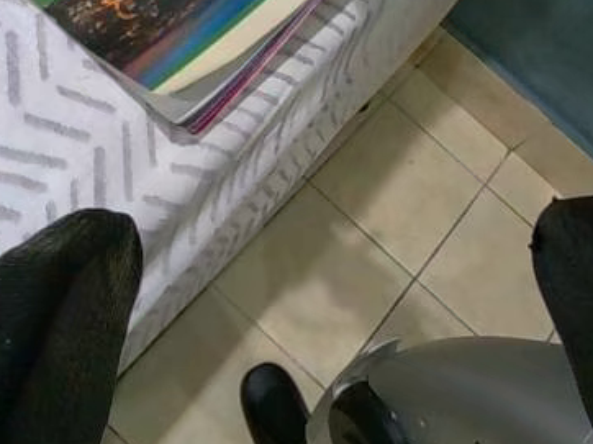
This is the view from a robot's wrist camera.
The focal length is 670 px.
If you measured straight from the spot at pixel (185, 243) to the spot at pixel (384, 158) with a ruler, what would you get?
Roughly 55.6 centimeters
If you measured straight from the spot at pixel (290, 171) to the spot at pixel (585, 394) with a ruler, what would you get?
Roughly 41.0 centimeters
If you measured straight from the spot at pixel (258, 189) to the spot at pixel (184, 197) with a ruler, what would you get?
Roughly 9.0 centimeters
Please determine whether the spot at pixel (184, 197) is closer to the camera than the spot at pixel (585, 394). (yes/no)
No
